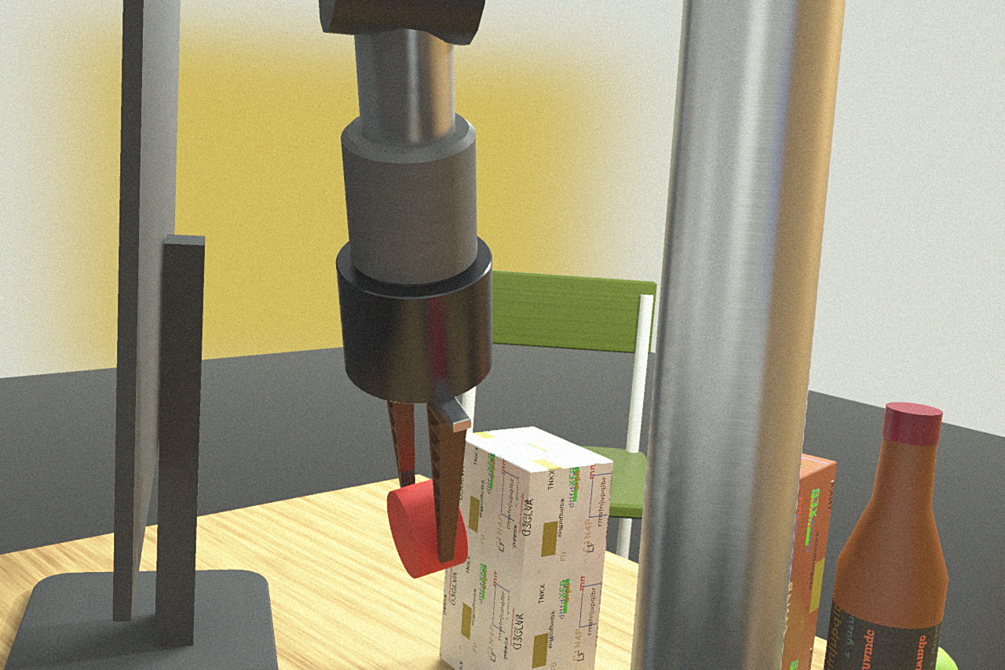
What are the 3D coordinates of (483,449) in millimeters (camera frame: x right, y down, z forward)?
(-12, 75, 768)

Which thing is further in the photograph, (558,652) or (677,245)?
(558,652)

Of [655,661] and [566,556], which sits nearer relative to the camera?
[655,661]

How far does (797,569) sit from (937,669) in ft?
0.36

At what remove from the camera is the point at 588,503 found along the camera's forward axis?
2.481 feet

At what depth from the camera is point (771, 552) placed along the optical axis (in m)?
0.32

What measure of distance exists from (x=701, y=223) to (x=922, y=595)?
16.26 inches

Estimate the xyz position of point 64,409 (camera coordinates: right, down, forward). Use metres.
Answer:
(-1.646, 0.279, 4.451)

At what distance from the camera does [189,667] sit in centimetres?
76.3

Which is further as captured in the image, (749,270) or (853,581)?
(853,581)

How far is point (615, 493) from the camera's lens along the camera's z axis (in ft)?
7.77

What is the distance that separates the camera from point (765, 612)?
32.0 centimetres

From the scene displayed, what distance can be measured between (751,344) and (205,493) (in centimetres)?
346.9

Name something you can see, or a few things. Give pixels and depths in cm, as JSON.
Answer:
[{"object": "cap", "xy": [421, 530], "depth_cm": 63.5}]

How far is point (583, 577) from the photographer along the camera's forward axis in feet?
2.51

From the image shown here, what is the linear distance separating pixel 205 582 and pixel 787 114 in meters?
0.71

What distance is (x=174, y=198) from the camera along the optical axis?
1003 millimetres

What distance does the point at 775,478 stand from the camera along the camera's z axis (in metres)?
0.32
